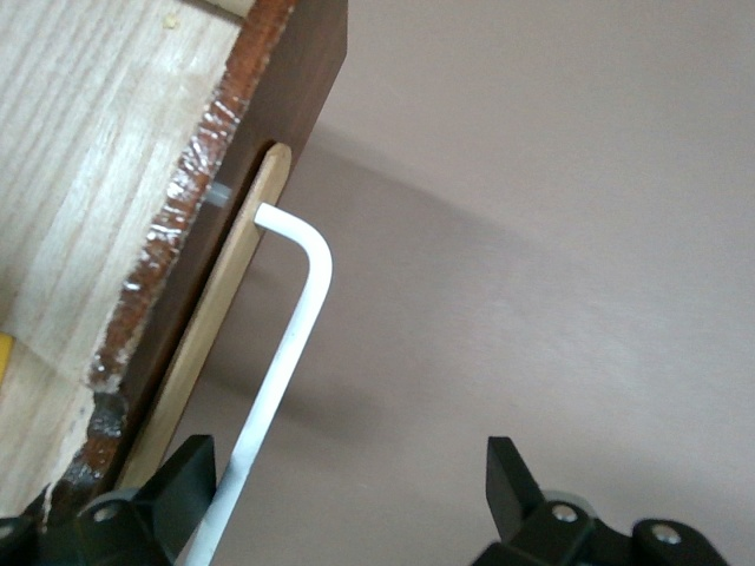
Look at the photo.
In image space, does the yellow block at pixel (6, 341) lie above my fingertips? yes
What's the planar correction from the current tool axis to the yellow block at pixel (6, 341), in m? 0.127 to the left and 0.042 up
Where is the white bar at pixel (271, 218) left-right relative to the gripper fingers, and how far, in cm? 2.2 to the left
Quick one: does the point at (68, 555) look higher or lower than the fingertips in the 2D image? lower
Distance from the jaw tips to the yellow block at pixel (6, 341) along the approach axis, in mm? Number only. 5
